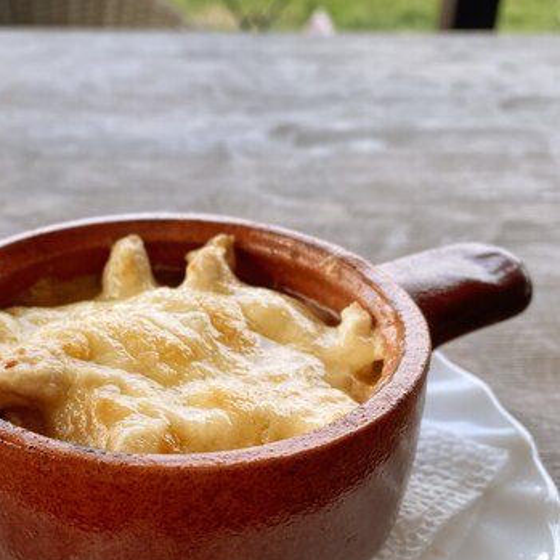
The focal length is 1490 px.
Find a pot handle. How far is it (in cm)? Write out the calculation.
Location: (462, 286)
Edge pixels: (379, 267), (530, 289)
Apparent size = sqrt((530 - 379)^2 + (289 - 267)^2) = 153 px
Real size: about 3.7 cm
Distance = focal length * real size / apparent size = 1490 * 3.7 / 153 = 36.0 cm
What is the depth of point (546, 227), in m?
0.511
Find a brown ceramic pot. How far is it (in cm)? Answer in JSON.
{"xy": [191, 501], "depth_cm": 28.7}
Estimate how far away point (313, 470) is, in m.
0.292
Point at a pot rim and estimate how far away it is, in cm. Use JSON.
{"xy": [233, 458], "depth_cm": 28.9}
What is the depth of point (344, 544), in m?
0.307
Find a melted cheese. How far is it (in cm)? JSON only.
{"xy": [167, 360], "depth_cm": 32.3}
